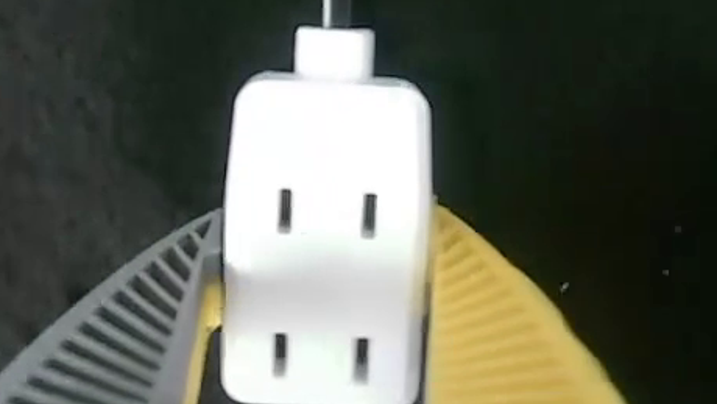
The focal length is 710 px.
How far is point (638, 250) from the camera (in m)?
0.12
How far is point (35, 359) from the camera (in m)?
0.09
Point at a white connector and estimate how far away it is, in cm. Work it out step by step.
Pixel: (329, 155)
Opposite edges: (225, 212), (429, 225)
Span in the image = sqrt((429 - 225)**2 + (225 - 212)**2) = 204 px
Physical span ~ 3.0 cm
Distance = focal length * physical span / span in the image = 710 * 3.0 / 204 = 10.4 cm
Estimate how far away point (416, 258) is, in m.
0.10
